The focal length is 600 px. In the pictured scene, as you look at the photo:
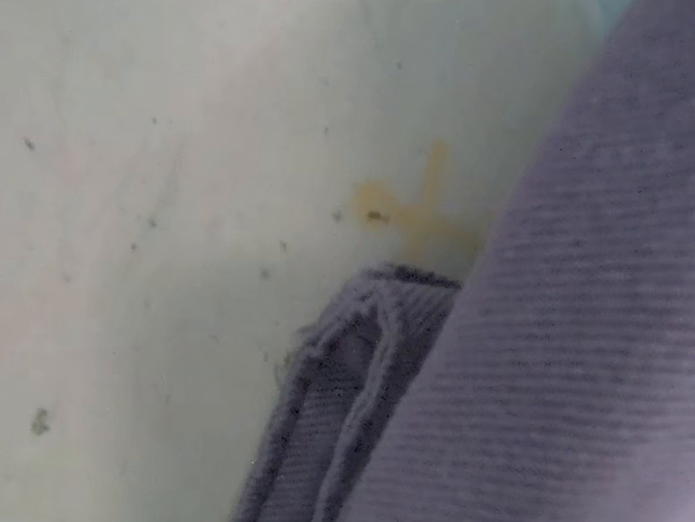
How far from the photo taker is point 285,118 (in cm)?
9.3

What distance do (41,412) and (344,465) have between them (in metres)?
0.044

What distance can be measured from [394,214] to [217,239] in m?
0.027

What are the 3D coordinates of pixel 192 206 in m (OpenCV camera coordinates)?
(-0.022, -0.007, 0.091)

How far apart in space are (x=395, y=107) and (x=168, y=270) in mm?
41

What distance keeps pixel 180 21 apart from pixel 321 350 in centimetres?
4.7

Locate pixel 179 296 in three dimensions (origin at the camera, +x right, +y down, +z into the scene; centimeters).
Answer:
(-2.4, 0.6, 9.1)

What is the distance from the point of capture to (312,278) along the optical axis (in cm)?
9.4

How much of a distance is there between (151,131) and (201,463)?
0.046 m

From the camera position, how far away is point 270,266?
0.305ft

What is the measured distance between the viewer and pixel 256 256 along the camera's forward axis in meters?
0.093

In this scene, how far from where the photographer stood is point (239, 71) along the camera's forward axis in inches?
3.64

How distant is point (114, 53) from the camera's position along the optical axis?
0.090m

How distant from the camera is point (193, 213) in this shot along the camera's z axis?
91 millimetres

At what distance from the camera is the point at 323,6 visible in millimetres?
94

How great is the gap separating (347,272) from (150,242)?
29 mm

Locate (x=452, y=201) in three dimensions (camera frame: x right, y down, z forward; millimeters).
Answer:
(17, -8, 98)

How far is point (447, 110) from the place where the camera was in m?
0.097
